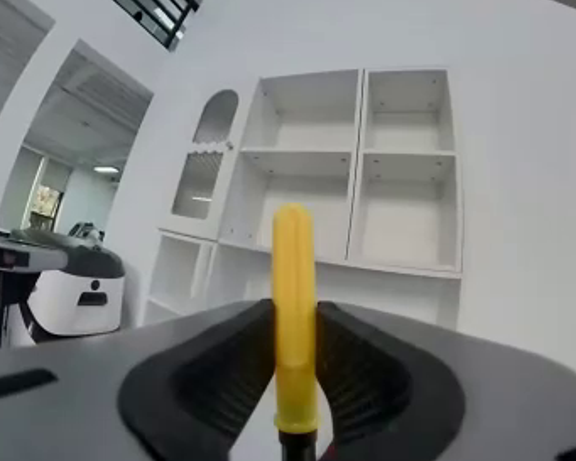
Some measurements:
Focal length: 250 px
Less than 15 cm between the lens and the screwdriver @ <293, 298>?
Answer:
yes
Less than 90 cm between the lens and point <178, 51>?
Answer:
no
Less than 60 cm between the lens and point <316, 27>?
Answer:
no
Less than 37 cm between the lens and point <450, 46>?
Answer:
no
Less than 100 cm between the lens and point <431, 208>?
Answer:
yes
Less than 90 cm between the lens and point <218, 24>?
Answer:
no
